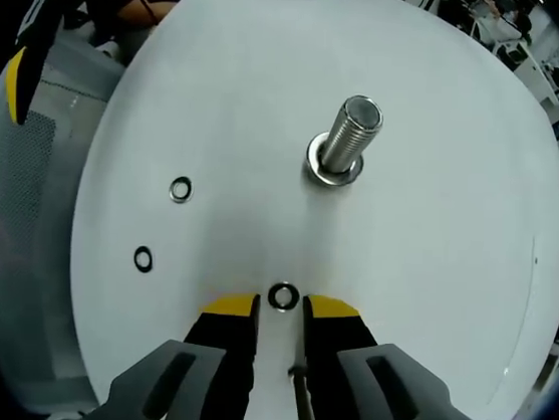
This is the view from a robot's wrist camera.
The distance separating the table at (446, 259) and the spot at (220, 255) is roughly 6.7 inches.
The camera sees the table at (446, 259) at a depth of 5.1 inches.
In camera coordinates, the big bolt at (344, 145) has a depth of 3.6 inches.
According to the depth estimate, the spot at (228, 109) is 5.8 inches from the camera.
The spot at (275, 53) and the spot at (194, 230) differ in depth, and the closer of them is the spot at (194, 230).
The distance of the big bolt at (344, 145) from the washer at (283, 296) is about 3.7 inches.
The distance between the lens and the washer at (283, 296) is 5.0 inches.
